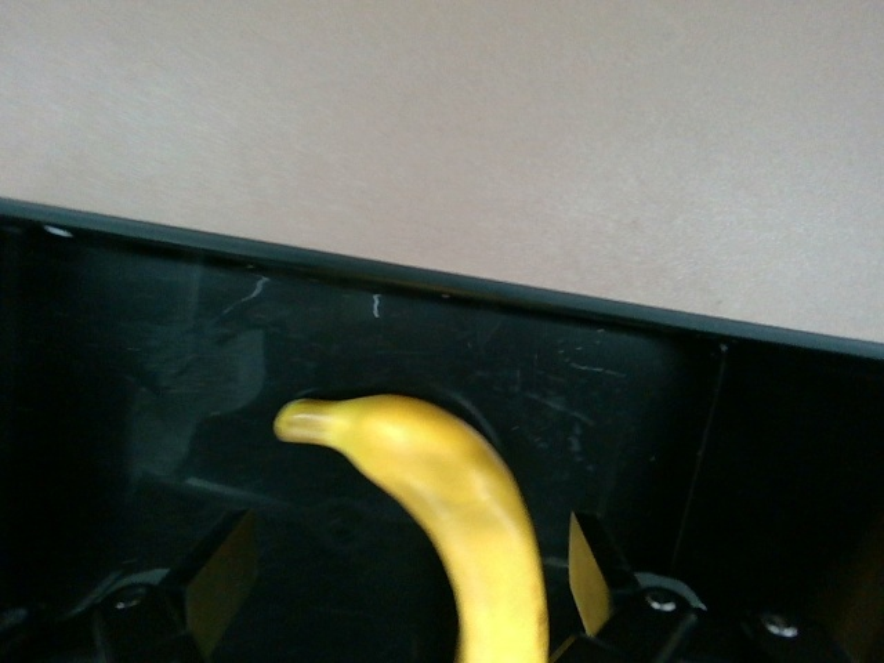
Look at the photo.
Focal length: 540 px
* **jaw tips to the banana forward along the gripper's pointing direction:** 3.7 cm
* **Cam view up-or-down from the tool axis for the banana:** up
